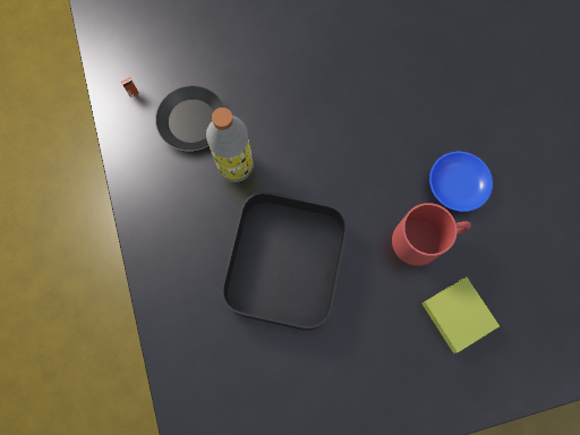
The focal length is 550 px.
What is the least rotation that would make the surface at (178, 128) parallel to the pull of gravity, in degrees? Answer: 90 deg
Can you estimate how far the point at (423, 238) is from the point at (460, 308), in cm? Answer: 13.5 cm
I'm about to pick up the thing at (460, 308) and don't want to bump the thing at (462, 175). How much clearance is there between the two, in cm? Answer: 11.4 cm
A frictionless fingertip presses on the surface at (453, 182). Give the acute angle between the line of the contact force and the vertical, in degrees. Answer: 0 deg
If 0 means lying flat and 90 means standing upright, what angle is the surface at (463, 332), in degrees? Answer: 0 deg
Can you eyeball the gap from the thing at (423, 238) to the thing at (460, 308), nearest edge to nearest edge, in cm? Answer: 5.1 cm
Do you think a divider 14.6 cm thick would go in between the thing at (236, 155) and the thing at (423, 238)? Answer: yes
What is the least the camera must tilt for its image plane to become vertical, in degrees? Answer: 76 deg
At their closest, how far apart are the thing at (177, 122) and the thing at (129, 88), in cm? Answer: 5.2 cm
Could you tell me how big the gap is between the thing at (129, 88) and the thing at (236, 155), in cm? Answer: 20.1 cm
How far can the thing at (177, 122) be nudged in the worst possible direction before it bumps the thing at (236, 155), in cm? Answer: 2.2 cm
